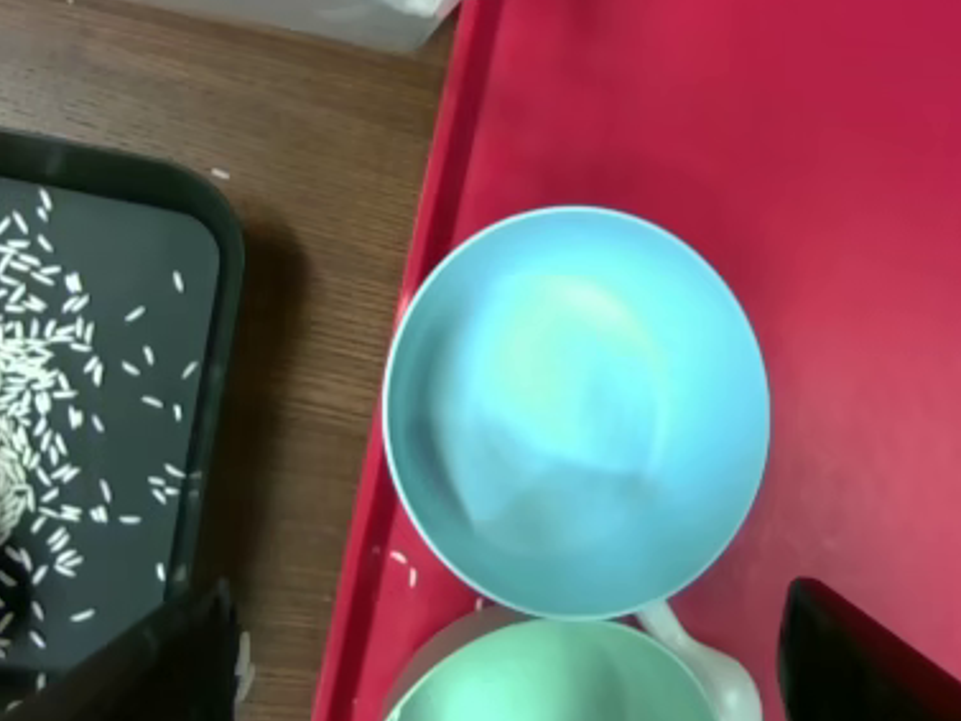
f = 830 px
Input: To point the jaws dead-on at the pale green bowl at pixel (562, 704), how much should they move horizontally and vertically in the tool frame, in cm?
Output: 1.7 to the right and 17.9 down
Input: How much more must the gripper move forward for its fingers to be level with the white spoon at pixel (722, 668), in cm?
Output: 15.2
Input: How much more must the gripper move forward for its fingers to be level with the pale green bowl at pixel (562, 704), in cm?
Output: 13.5
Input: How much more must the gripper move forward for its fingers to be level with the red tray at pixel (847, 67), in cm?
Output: 25.9
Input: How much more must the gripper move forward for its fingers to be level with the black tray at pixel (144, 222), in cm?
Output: 17.4
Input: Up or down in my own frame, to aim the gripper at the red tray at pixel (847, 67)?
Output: up
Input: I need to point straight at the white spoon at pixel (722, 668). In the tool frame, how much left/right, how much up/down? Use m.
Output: 0.078 to the right and 0.180 down
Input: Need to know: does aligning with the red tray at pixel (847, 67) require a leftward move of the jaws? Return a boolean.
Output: False
